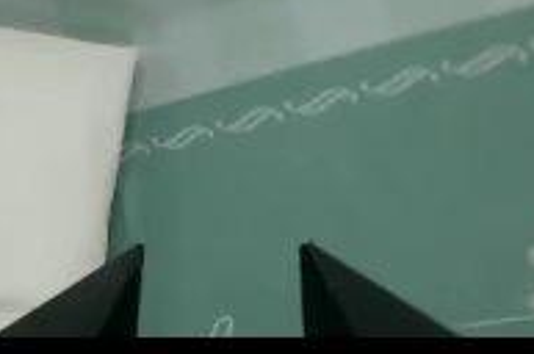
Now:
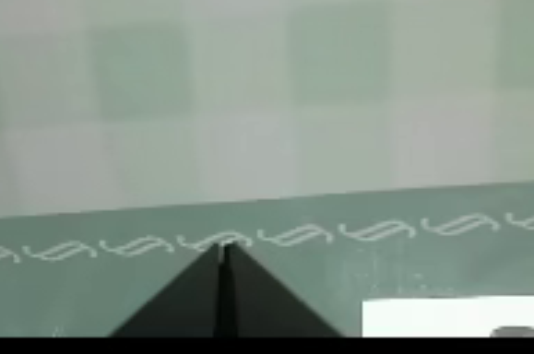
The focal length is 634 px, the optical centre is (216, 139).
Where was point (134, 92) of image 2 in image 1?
out of view
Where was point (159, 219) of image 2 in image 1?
[278, 86]
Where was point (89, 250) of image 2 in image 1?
[217, 130]
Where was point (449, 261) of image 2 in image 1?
out of view
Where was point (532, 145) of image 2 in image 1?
out of view
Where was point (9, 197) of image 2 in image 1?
[144, 83]
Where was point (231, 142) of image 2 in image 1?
out of view
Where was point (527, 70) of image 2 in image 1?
out of view
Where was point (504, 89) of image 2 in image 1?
out of view
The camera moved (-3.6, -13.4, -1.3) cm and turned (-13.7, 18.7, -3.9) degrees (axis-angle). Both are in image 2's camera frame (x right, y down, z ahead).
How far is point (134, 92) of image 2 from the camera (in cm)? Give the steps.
Match in image 1: out of view, so can't triangulate
Depth by eye: about 27.1 cm
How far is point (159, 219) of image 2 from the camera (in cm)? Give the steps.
Match in image 1: (278, 86)
Lens distortion: small
Without the rotation = (278, 86) rotated by (13.7, -18.7, 3.9) degrees = (75, -80)
Parallax in y = -80 - 219 = -299 px
Pixels from centre = -80 - 139 = -219 px
Depth = (focal length * move down - pixels from centre * move ahead) / parallax = (634 * (-13.4) - (-219) * (-1.3)) / (-299) = (-8495.6 - 284.7) / (-299) = -8780.3 / (-299) = 29.4 cm
